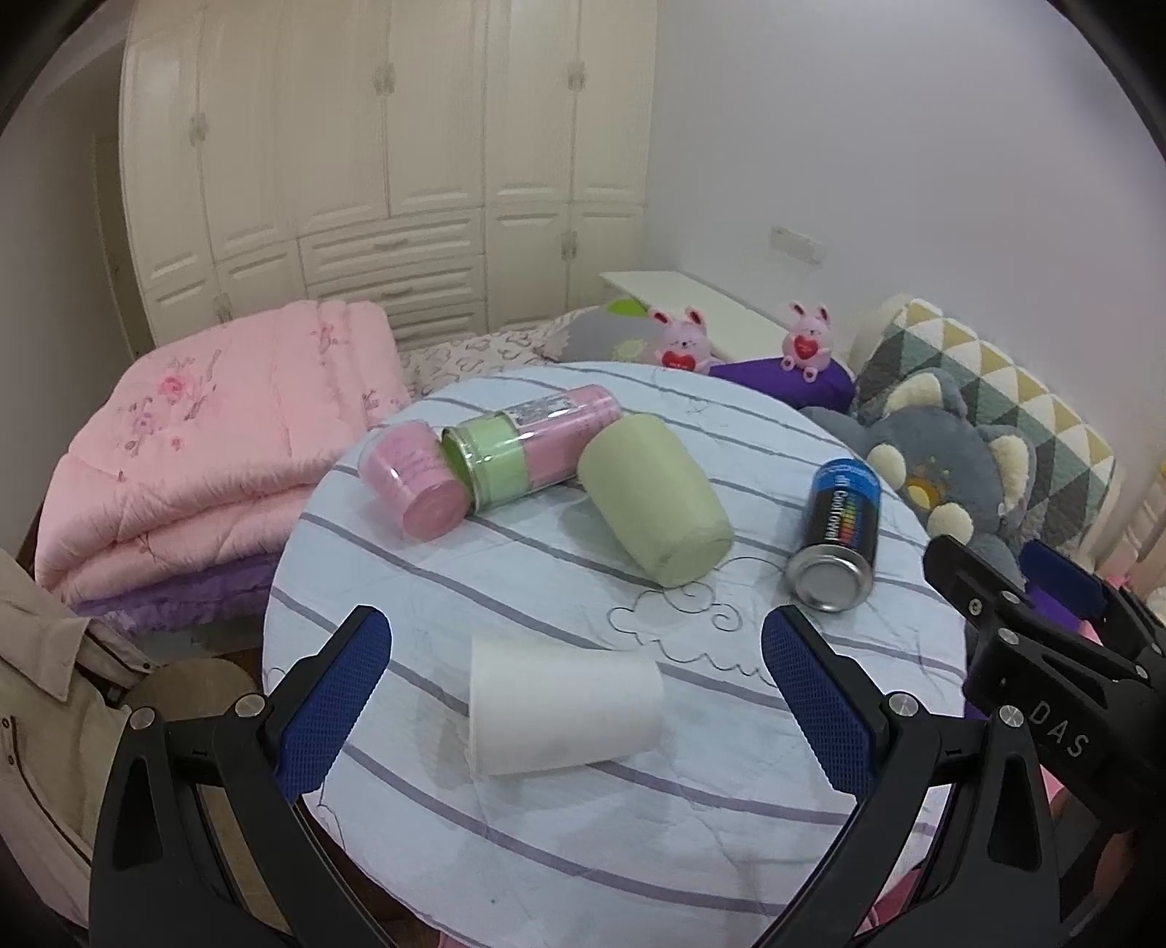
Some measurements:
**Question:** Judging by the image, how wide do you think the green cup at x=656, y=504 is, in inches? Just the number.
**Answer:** 2.9

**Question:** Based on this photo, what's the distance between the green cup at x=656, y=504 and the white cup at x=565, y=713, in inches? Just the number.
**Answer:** 5.6

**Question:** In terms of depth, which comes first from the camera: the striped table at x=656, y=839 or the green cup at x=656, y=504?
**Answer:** striped table

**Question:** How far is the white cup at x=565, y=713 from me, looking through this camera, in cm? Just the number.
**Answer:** 16.9

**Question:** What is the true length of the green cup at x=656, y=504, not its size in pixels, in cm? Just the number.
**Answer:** 11.9

